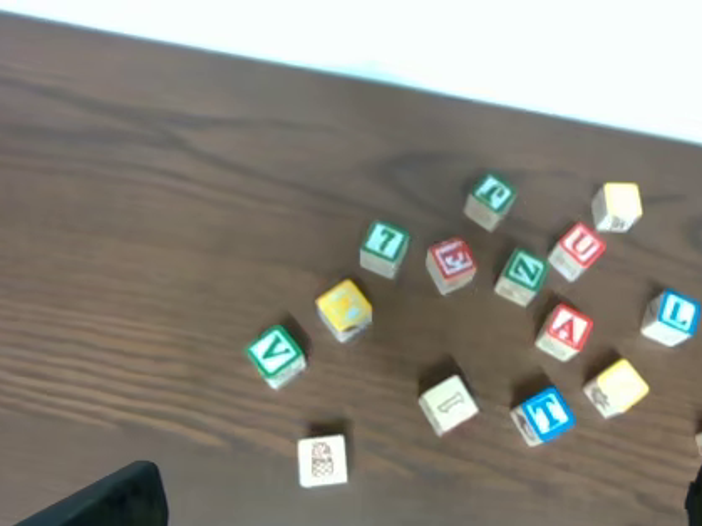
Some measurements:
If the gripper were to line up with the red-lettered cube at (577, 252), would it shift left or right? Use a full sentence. The lateral correction needed for the red-lettered cube at (577, 252) is to the right.
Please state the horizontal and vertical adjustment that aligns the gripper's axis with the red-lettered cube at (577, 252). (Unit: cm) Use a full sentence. The sideways and vertical offset from the gripper's axis to the red-lettered cube at (577, 252) is 12.5 centimetres right and 8.5 centimetres down.
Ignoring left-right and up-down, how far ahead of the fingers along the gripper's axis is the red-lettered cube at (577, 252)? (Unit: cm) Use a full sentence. The red-lettered cube at (577, 252) lies ahead of the gripper tips, along the gripper axis, by 34.3 centimetres.
